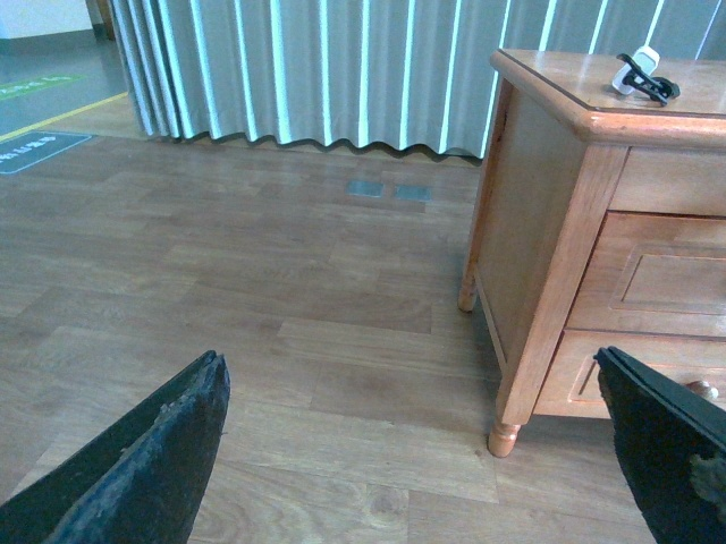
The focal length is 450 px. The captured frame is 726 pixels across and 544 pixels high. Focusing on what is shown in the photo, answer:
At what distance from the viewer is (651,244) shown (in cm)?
45.4

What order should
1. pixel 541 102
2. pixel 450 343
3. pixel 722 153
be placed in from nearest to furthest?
pixel 722 153
pixel 541 102
pixel 450 343

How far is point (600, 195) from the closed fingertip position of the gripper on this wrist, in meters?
0.399

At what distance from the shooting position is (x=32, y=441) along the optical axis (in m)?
0.678

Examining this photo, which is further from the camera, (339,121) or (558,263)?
(339,121)

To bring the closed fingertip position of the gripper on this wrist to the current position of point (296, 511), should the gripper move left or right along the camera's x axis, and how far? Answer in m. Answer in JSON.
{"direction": "left", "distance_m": 0.099}

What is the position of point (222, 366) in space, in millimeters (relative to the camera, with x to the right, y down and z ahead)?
(-30, 19, 97)

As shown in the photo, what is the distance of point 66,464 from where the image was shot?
2.56 inches

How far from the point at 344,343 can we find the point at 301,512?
0.350m

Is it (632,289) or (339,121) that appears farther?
(339,121)

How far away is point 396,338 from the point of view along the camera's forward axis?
0.913m

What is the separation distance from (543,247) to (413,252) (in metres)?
0.731

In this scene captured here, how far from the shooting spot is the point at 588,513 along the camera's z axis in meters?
0.611

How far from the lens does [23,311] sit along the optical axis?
0.936 metres

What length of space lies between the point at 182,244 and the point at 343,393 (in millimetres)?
678

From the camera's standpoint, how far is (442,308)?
100.2 centimetres

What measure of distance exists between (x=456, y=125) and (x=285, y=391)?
1471mm

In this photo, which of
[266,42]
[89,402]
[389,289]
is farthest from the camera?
[266,42]

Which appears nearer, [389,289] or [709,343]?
[709,343]

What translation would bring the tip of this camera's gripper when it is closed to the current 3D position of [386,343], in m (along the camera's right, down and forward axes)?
(0.036, 0.111, 0.797)

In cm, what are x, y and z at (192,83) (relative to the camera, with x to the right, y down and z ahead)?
(-69.3, -79.4, 182.6)

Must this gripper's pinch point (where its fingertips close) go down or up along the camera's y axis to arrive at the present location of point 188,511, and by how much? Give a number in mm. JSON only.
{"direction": "down", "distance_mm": 25}

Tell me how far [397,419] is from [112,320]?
0.618 metres

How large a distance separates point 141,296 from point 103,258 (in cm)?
21.9

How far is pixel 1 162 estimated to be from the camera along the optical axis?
1656 mm

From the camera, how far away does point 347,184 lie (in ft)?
5.269

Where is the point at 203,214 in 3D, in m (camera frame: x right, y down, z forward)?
(-0.476, -0.191, 1.350)
